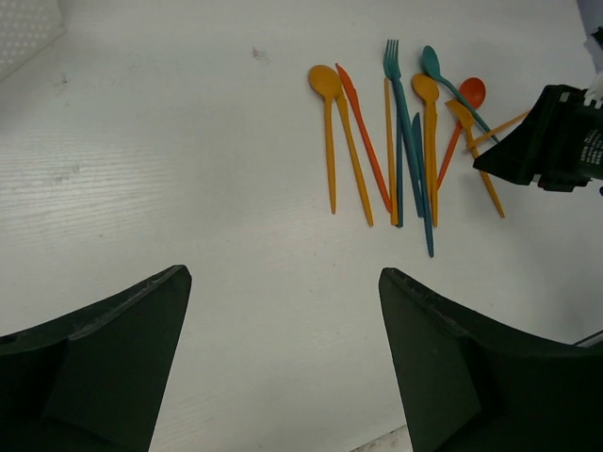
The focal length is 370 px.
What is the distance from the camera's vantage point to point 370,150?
0.43 m

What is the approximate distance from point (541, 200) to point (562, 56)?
26.5 cm

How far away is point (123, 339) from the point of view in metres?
0.10

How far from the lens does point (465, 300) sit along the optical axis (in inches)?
18.15

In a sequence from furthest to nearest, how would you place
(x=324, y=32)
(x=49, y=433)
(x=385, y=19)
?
(x=385, y=19) > (x=324, y=32) > (x=49, y=433)

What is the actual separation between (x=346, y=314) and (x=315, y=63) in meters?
0.29

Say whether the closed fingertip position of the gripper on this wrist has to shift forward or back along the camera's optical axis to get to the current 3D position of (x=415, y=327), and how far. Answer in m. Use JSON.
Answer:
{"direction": "back", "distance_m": 0.043}

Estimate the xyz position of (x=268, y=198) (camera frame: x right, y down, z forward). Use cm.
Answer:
(-3.1, -3.5, 38.5)

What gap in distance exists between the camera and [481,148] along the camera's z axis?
50.6 centimetres

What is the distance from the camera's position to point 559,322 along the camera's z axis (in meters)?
0.52

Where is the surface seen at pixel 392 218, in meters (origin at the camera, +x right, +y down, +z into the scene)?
(0.111, -0.015, 0.434)

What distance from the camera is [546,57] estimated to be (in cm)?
58.7

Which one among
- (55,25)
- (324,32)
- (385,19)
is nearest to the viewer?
(55,25)

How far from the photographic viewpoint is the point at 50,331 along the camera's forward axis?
79 millimetres

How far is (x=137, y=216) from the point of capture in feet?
1.10

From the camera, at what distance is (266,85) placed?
401 mm

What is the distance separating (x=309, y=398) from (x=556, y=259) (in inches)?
16.52

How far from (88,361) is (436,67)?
52.6 cm

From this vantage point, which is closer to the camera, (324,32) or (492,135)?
(324,32)

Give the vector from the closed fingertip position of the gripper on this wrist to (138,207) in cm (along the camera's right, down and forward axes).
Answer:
(-14.1, -3.9, 18.9)

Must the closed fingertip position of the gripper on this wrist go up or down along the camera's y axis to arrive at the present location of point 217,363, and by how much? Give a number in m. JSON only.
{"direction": "down", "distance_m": 0.107}

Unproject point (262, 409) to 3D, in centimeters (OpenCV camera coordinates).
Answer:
(-3.5, 17.2, 35.4)

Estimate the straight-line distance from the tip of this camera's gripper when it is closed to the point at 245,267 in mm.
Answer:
223

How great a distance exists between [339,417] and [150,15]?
0.45m

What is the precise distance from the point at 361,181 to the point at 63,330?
0.37 m

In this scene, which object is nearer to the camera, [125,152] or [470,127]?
[125,152]
